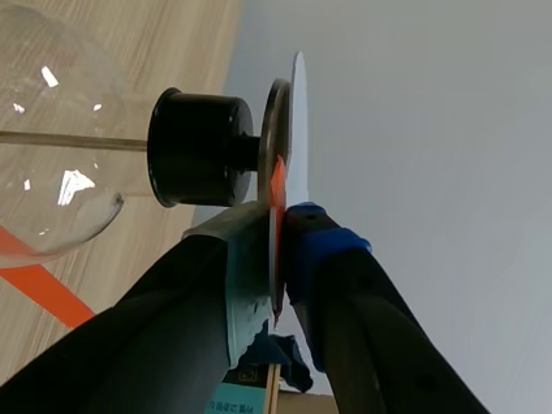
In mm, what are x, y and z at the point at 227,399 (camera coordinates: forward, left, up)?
(571, 54, -213)

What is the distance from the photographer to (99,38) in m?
0.374

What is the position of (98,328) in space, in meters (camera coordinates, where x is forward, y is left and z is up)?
(0.077, 0.026, -0.018)

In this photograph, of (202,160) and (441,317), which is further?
(441,317)

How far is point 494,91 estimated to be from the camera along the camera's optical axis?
0.822m

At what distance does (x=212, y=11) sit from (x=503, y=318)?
0.740 meters

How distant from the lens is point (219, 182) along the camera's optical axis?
163mm

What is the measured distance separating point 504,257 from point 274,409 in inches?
21.43

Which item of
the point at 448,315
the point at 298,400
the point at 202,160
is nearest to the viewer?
the point at 202,160

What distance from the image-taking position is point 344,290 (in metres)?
0.089

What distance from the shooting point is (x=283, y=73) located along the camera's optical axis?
33.23 inches

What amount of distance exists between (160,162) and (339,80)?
0.719 meters

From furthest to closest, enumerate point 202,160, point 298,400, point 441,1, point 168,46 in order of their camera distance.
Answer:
point 441,1 → point 298,400 → point 168,46 → point 202,160

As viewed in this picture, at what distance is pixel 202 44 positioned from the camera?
0.605 meters

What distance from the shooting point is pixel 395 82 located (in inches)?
32.76

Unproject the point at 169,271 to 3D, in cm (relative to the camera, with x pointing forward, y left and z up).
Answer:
(9.2, 1.9, -1.1)

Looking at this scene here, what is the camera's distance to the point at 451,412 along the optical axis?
60 mm

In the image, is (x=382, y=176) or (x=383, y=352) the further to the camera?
(x=382, y=176)

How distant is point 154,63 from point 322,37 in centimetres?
42.4

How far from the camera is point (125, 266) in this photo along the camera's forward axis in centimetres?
43.4

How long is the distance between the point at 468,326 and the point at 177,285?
96.0cm

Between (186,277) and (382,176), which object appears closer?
(186,277)

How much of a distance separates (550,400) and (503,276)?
0.974 feet
